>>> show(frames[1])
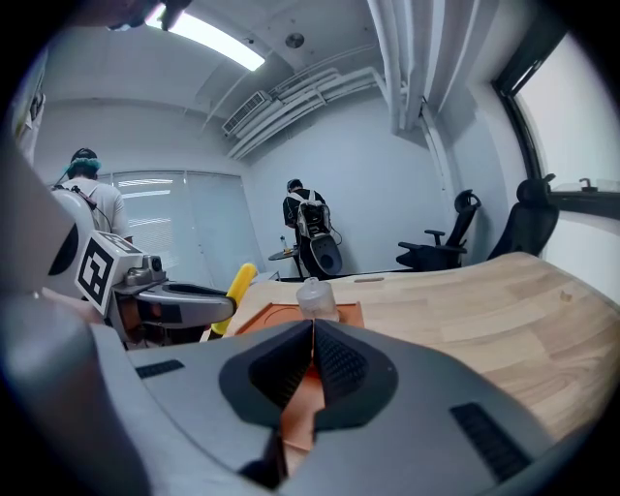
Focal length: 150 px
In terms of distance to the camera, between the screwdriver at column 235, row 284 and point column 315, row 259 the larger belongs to point column 315, row 259.
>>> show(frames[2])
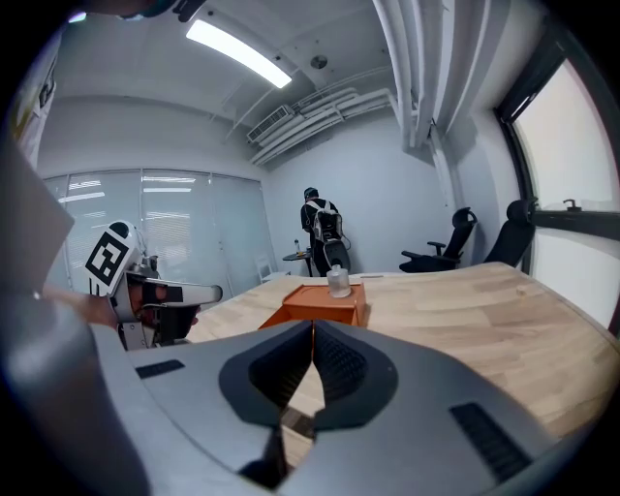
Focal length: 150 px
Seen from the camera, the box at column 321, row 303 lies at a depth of 0.42 meters.
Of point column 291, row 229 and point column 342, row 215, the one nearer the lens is point column 342, row 215.
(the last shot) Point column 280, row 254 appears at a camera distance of 3.02 meters.
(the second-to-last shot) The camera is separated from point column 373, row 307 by 0.37 meters.
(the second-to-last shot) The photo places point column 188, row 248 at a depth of 1.67 meters.
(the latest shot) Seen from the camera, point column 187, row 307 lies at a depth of 0.15 meters.
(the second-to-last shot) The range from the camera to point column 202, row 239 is 1.86 meters.
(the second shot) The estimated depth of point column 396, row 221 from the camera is 1.89 meters.
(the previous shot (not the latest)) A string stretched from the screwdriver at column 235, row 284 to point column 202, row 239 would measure 2.31 meters.
